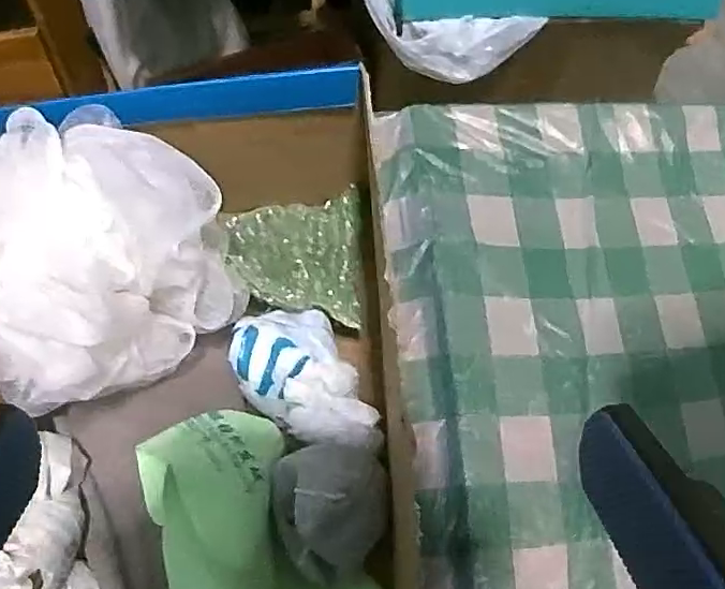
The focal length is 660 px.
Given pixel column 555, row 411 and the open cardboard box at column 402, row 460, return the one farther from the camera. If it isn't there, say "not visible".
Pixel column 555, row 411

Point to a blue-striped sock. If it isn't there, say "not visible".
column 295, row 370

